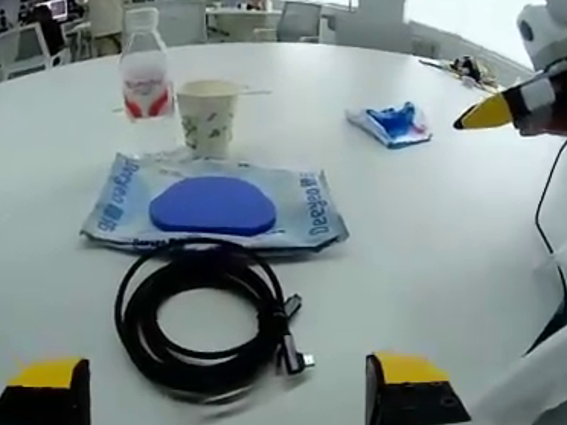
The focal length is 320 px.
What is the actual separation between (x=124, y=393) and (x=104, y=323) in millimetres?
55

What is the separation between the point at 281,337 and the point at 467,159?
454 millimetres

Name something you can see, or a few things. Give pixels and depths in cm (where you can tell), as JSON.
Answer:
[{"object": "blue disc", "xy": [214, 206], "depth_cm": 27.6}, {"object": "paper cup", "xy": [206, 119], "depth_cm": 32.5}, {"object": "clear bottle", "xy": [145, 83]}, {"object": "coiled black cable", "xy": [200, 319]}, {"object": "blue wrapped pack", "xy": [392, 125], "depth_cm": 48.3}, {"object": "white round table", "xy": [462, 253], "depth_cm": 28.7}]

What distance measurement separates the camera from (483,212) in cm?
35.1

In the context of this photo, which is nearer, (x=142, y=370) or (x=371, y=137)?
(x=142, y=370)

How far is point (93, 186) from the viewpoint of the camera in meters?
0.30

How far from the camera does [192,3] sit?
1409mm

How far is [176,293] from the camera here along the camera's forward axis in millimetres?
213

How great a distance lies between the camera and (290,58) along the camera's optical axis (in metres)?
0.87

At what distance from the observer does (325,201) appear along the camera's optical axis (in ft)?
0.93

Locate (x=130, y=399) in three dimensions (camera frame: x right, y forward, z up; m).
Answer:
(-0.084, 0.148, -0.110)

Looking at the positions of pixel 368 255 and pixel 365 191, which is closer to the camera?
pixel 368 255

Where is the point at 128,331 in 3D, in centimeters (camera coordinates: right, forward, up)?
(-9.4, 17.4, -7.5)

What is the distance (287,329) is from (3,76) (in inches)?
117.08

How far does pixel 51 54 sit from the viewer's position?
183.1 cm

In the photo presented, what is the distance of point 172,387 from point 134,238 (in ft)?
0.43

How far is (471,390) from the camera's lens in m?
0.17

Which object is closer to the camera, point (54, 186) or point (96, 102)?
point (54, 186)
